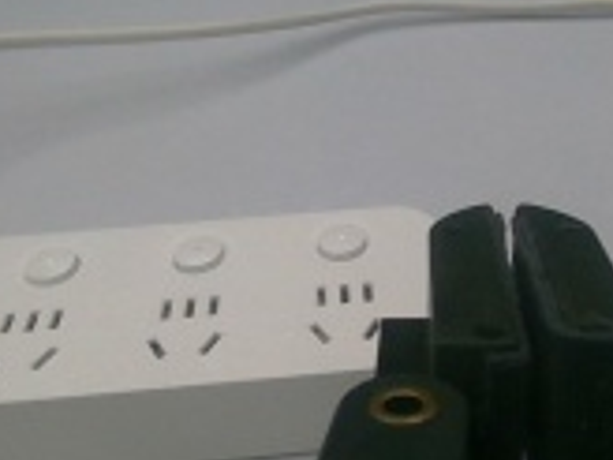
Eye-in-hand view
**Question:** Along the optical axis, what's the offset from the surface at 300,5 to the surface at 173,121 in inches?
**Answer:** -3.6 inches

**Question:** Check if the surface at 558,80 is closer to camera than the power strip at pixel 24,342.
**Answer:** No

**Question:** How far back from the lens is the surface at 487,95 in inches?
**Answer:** 14.3 inches

